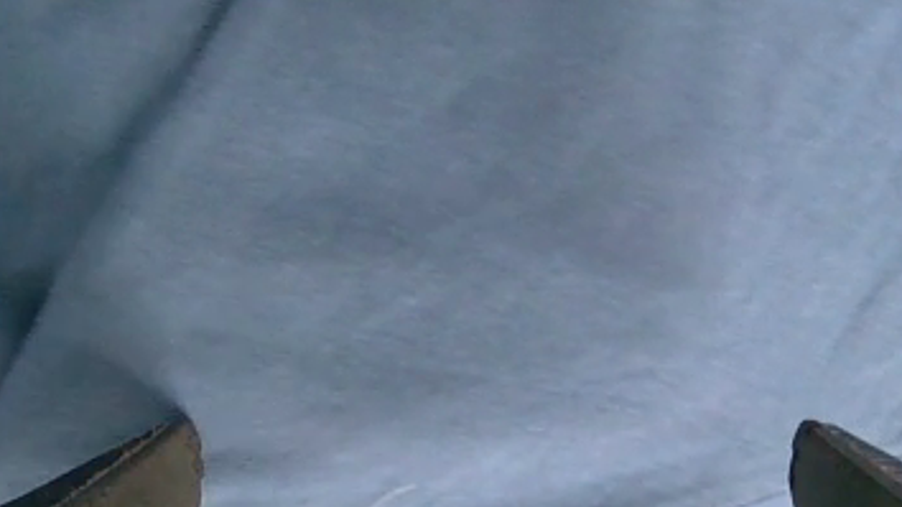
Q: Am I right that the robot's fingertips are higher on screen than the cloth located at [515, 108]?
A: No.
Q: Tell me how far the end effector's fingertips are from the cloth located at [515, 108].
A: About 52 millimeters.
